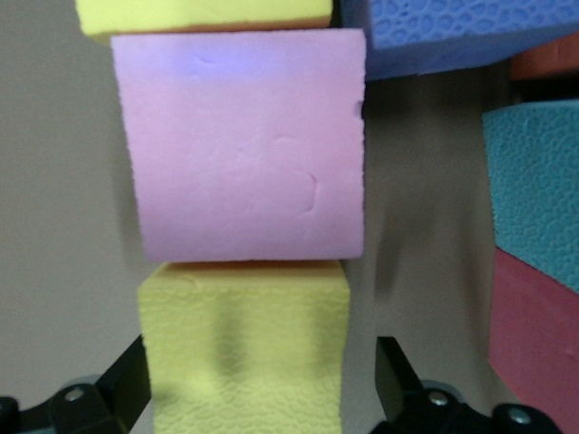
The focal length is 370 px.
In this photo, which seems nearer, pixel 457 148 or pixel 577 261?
pixel 577 261

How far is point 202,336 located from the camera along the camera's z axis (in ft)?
0.35

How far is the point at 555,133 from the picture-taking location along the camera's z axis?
0.11 metres

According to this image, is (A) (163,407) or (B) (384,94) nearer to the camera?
(A) (163,407)

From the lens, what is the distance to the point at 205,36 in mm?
90

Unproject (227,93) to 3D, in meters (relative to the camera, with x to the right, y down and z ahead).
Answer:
(-0.016, -0.031, 0.093)

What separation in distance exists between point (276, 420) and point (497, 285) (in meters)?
0.12

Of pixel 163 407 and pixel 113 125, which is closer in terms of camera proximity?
pixel 163 407

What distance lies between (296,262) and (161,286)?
0.131 ft

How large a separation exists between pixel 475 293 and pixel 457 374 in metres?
0.04

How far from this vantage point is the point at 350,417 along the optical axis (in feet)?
0.61

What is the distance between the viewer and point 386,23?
8.6 cm

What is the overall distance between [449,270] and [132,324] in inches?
5.90

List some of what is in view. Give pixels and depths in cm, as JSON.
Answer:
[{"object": "pink block", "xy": [242, 147], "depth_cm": 9.6}]

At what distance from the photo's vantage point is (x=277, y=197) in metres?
0.10

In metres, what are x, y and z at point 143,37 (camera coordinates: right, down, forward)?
(-0.036, -0.044, 0.090)

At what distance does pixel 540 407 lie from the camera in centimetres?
13.8

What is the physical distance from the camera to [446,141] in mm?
153
